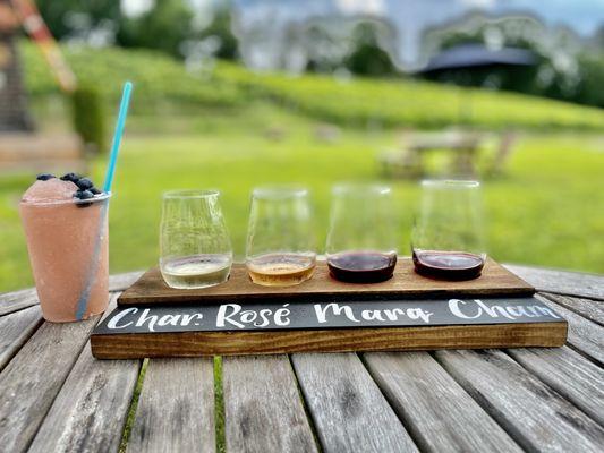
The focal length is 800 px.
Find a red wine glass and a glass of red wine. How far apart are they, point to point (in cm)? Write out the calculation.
Red wine glass: at (362, 233), depth ≈ 70.9 cm
Glass of red wine: at (449, 230), depth ≈ 73.3 cm
Gap across the image ≈ 8.2 cm
Depth gap = 73.3 - 70.9 = 2.4 cm
Distance = √(gap across the image² + depth gap²) = √(8.2² + 2.4²) = 8.5 cm
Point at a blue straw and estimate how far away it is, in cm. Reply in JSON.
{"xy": [105, 204], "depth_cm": 71.7}
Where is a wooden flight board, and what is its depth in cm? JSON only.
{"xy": [325, 316], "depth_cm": 66.9}
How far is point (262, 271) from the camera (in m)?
0.712
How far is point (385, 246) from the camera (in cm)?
71.5
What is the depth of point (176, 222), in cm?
70.1
